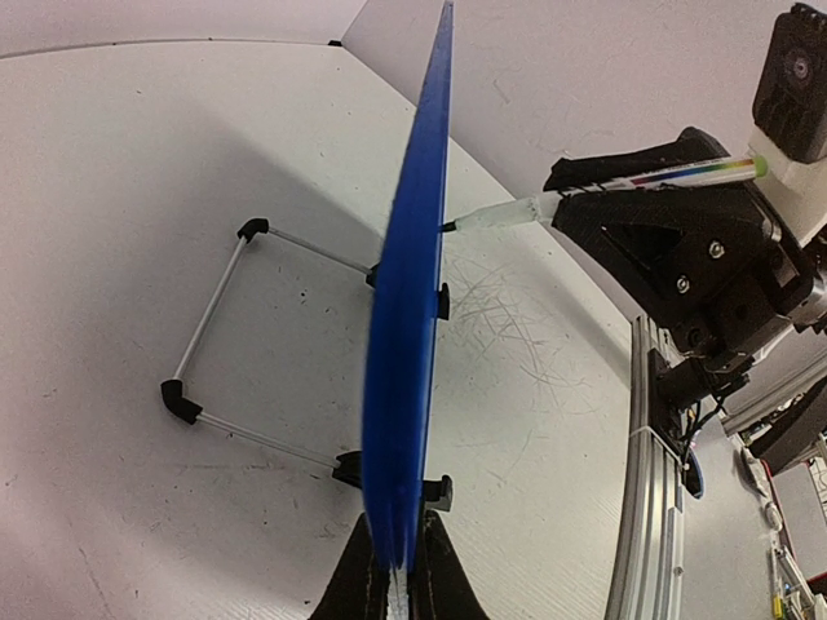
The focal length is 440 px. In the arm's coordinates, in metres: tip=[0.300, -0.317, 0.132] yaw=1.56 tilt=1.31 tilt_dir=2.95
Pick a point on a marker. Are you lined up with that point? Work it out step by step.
Marker: pixel (538, 207)
Spot straight below the gripper: (252, 581)
Offset right in the image ≈ 0.025 m
Offset up in the image ≈ 0.095 m
Image right, in the arm's axes = (cos(yaw), sin(yaw)) = (cos(1.56), sin(1.56)) = (0.011, 1.000)
Image up, in the arm's axes = (-sin(yaw), cos(yaw)) = (-1.000, 0.011)
Move = offset right * image right + offset up * image up = 0.025 * (0.011, 1.000) + 0.095 * (-1.000, 0.011) = (-0.095, 0.026) m
New position = tip + move = (0.300, -0.317) + (-0.095, 0.026) = (0.205, -0.291) m
Distance to move = sqrt((-0.095)^2 + 0.026^2) = 0.098 m
Lined up (within 0.02 m)? 0.098 >= 0.02, so no
